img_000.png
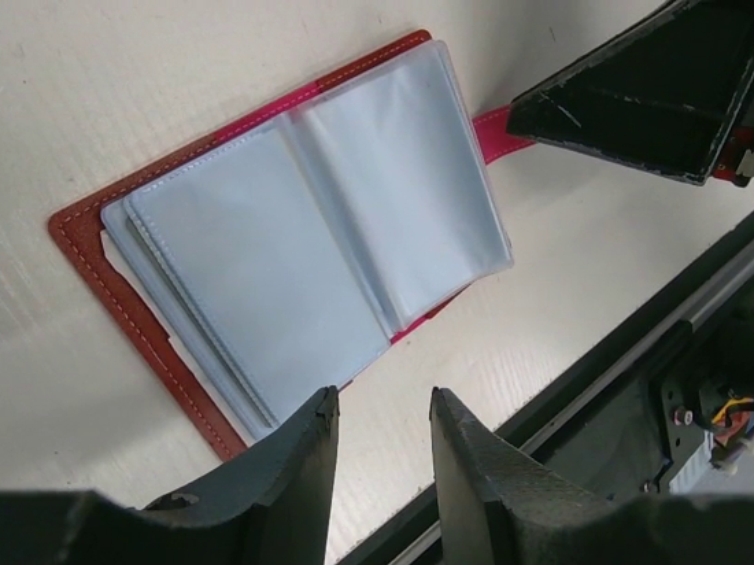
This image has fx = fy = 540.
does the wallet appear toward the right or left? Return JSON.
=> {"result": "left"}
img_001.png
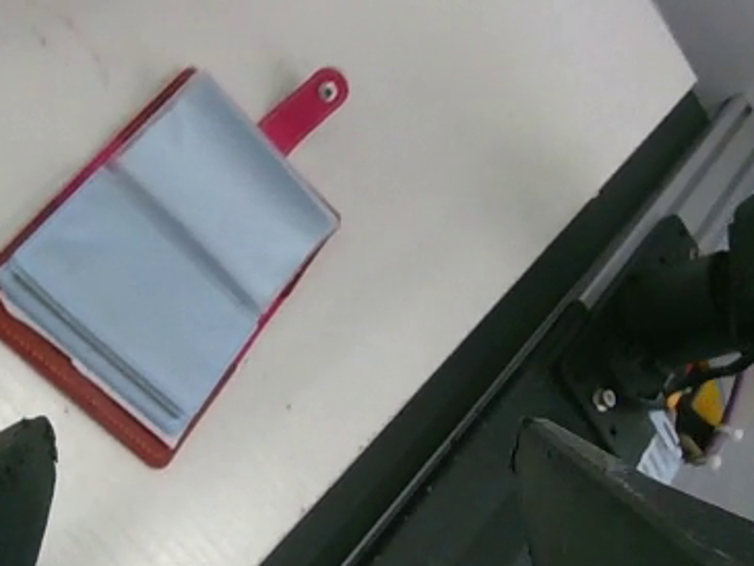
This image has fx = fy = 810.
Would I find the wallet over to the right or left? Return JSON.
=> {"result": "left"}
